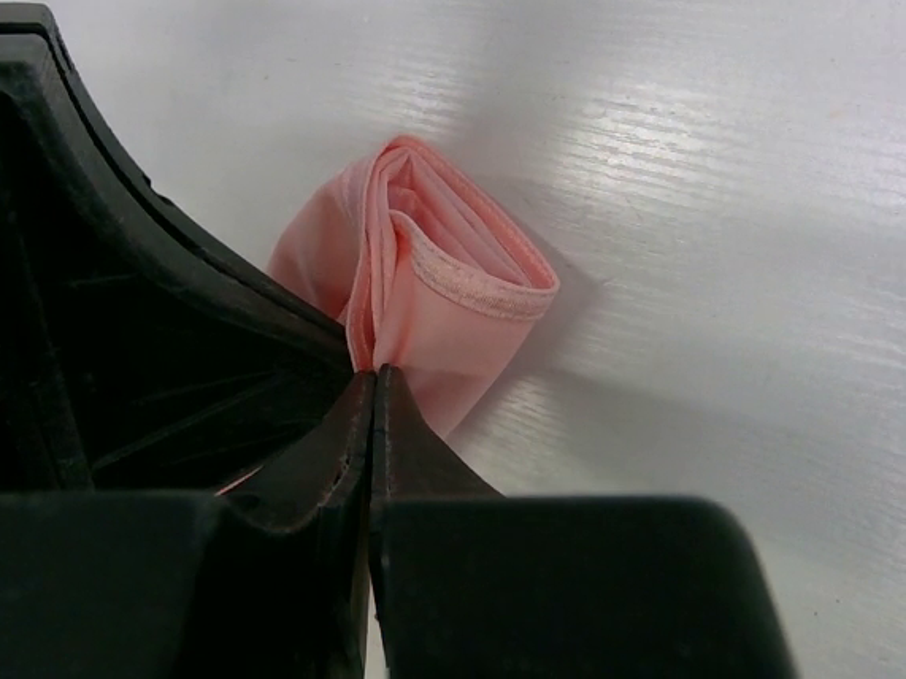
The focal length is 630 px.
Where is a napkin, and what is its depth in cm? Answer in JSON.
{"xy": [446, 291], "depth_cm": 14.2}
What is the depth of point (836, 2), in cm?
12.7
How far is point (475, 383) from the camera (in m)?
0.153
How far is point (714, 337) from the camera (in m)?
0.146
